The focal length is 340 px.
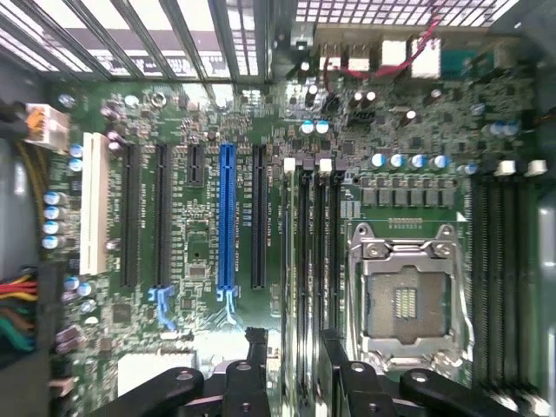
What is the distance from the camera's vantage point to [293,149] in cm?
22.4

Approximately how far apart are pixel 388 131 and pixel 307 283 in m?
0.11

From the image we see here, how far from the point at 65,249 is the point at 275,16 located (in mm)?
186

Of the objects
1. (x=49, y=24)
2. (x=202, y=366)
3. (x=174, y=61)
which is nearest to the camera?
(x=49, y=24)

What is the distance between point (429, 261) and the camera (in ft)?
0.72

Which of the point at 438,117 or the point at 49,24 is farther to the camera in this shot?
the point at 438,117

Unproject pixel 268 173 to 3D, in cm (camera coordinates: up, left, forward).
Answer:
(2.5, 0.6, 22.2)

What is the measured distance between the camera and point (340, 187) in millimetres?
220

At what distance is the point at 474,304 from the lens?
22.3 centimetres

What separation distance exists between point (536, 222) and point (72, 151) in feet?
1.00

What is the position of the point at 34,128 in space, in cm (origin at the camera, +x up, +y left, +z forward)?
(4.7, 13.7, 19.0)

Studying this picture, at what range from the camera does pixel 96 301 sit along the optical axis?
0.712ft

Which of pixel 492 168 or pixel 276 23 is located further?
pixel 492 168

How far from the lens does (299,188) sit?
0.723ft

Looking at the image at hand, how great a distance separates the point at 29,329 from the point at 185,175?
12.6 cm

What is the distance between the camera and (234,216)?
219 mm

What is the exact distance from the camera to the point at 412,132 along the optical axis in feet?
0.74
